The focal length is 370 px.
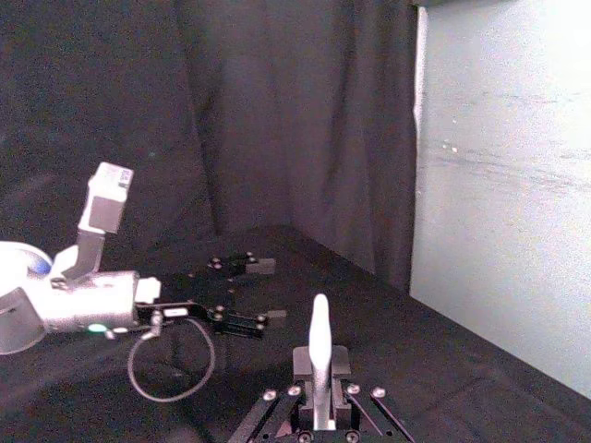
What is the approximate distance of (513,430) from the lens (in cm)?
34.7

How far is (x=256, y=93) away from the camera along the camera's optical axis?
79.2 centimetres

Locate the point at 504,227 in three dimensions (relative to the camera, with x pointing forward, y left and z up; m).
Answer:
(0.736, -0.427, -0.010)

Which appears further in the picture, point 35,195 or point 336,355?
point 35,195

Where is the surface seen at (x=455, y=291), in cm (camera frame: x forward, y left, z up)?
(88.0, -39.1, -16.7)

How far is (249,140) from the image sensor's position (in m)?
0.826

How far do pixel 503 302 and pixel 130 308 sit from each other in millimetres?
744

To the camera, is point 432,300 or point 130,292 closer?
point 130,292

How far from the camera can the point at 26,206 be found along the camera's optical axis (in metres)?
0.704

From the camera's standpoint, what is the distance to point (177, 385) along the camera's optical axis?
0.417 m

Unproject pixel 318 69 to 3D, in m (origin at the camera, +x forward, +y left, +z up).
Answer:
(0.804, -0.052, 0.339)

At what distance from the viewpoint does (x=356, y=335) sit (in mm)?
495

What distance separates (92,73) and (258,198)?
42.3 cm

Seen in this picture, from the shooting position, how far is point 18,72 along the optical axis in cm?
63.0

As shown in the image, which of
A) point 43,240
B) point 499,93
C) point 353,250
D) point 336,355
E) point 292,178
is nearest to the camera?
point 336,355

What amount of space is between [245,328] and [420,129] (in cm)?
69.4

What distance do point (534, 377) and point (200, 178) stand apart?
682mm

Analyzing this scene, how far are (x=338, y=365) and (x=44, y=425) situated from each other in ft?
1.279

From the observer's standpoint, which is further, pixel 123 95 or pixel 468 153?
pixel 468 153

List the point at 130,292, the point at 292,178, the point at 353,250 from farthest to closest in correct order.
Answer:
1. the point at 353,250
2. the point at 292,178
3. the point at 130,292

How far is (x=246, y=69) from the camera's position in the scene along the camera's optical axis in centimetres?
76.6

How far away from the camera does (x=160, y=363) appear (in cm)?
45.2

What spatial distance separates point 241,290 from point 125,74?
0.465 m
